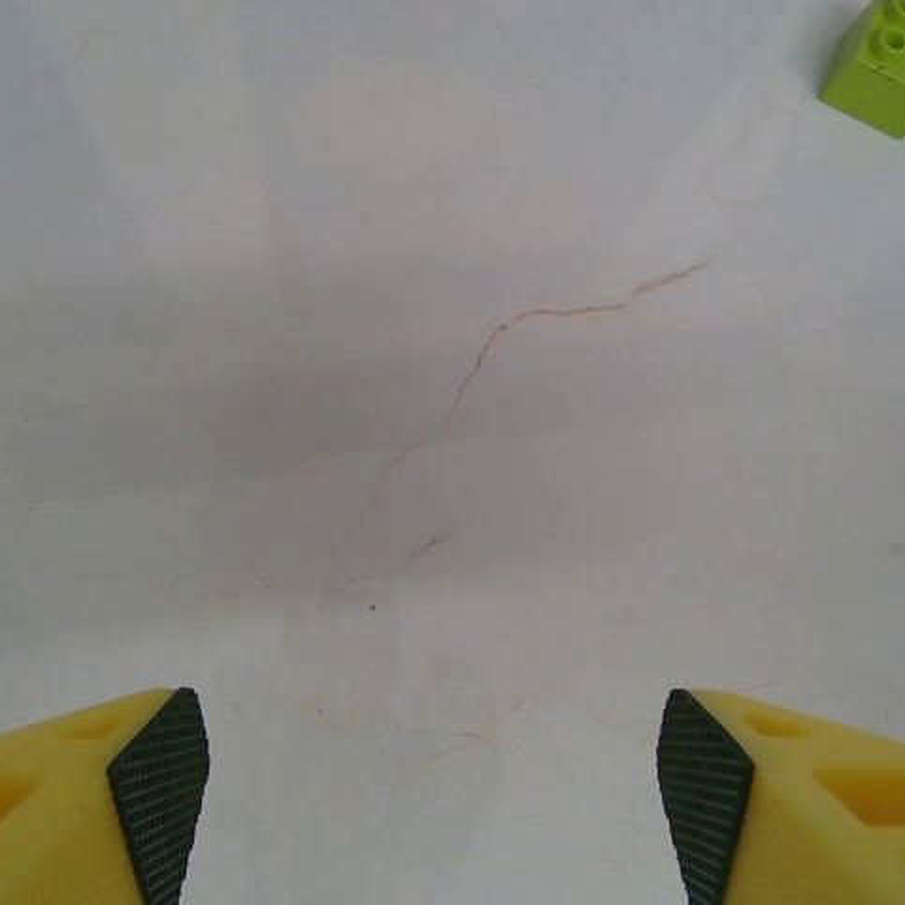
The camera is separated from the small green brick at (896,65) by 231 mm.
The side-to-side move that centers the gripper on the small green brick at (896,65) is 147 mm right.
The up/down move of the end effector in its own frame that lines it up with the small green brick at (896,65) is 82 mm up.
